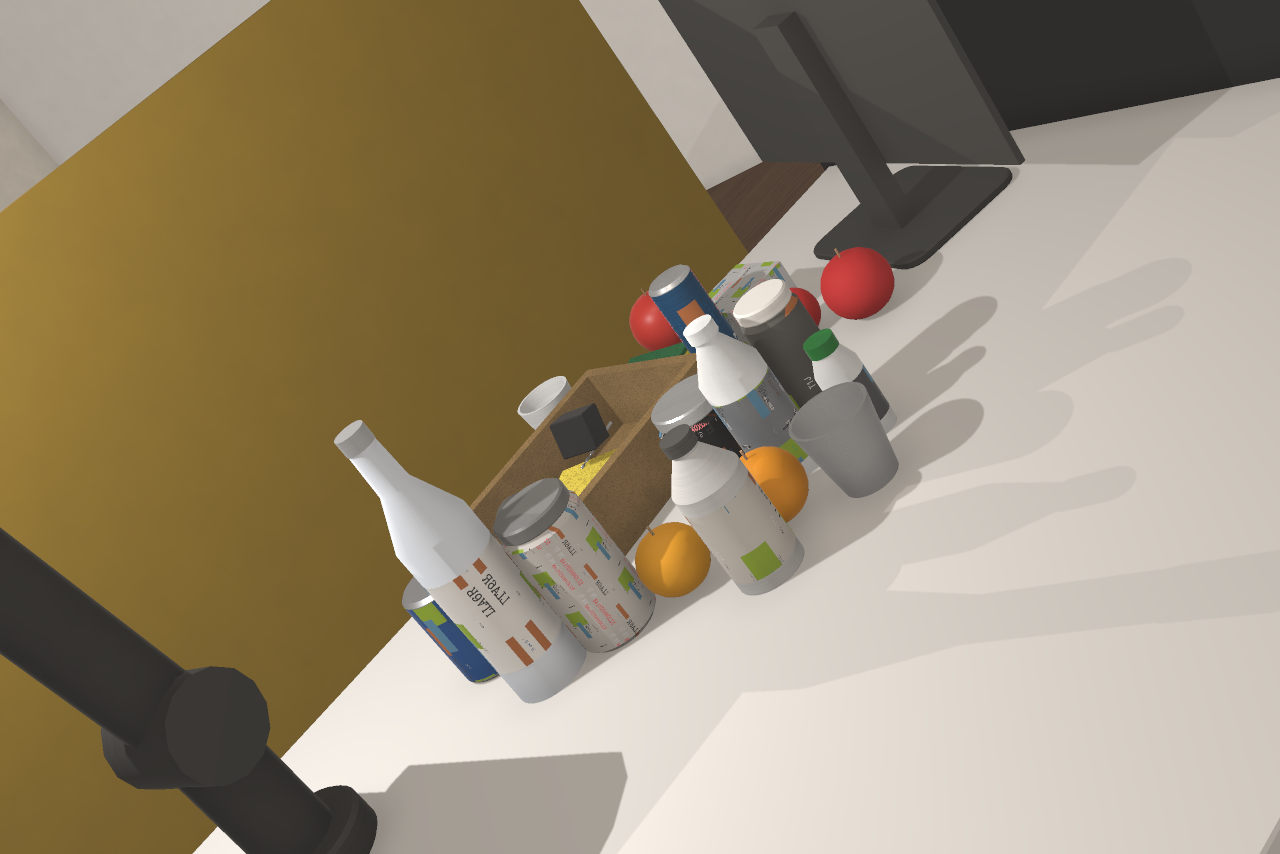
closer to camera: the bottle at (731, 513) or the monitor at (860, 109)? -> the bottle
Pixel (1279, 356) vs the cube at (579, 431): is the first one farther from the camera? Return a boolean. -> false
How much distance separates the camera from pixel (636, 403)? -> approx. 1.69 m
